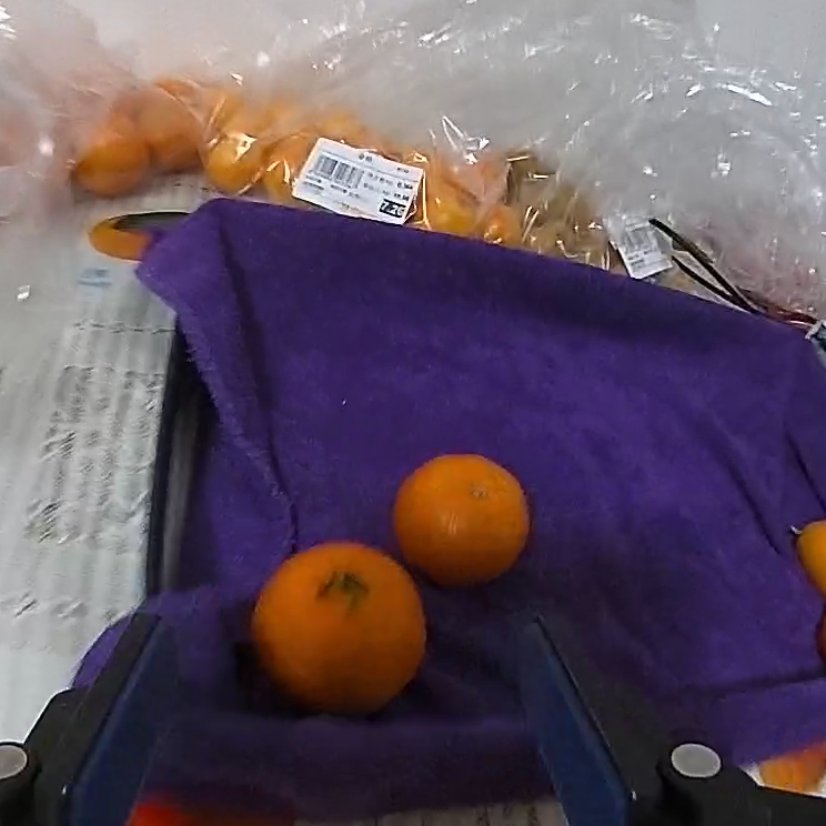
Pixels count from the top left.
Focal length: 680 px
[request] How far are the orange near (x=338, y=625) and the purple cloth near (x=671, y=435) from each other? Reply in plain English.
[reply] The purple cloth near (x=671, y=435) lies at a distance from the orange near (x=338, y=625) of about 199 mm.
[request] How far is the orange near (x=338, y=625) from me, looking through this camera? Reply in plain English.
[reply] Seen from the camera, the orange near (x=338, y=625) lies at a depth of 152 mm.
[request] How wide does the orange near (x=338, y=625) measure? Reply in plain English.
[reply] Edge to edge, the orange near (x=338, y=625) spans 42 mm.
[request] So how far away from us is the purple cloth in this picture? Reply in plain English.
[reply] The depth of the purple cloth is 280 mm.
